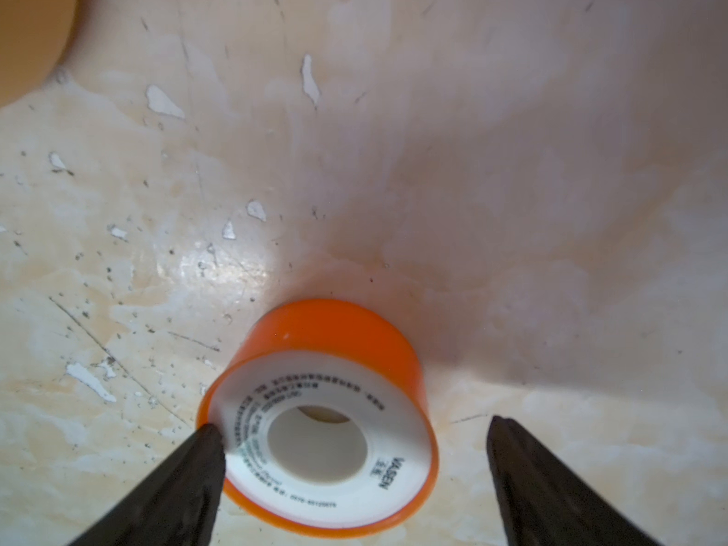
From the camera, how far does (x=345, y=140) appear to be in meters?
0.09

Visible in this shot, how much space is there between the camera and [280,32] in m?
0.08

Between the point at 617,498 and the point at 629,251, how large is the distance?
108mm

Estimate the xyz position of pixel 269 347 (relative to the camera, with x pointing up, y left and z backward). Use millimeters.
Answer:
(-19, 26, -85)

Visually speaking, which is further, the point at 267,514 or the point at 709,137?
the point at 267,514

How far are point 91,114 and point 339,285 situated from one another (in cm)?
8.5

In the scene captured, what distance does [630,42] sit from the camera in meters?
0.08

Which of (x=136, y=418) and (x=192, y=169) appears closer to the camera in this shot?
(x=192, y=169)

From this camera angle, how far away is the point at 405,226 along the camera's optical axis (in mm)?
95

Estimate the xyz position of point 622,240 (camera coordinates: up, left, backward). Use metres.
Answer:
(0.009, -0.078, -0.095)

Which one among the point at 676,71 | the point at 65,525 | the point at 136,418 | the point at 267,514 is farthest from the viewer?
the point at 65,525

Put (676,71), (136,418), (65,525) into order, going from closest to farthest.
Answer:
(676,71) < (136,418) < (65,525)

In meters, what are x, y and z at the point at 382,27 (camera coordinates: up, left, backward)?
(0.057, -0.005, -0.076)

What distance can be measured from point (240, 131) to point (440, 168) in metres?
0.06

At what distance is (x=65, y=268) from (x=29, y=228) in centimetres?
1.5

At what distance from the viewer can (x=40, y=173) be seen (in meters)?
0.09

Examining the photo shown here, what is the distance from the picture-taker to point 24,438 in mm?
135

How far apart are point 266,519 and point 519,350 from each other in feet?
0.34

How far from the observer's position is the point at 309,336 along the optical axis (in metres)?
0.09

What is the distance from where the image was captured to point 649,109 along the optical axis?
0.08 meters

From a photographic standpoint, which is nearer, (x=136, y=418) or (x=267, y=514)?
(x=267, y=514)

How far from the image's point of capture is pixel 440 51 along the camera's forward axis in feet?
0.26

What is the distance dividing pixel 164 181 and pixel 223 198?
0.060 ft
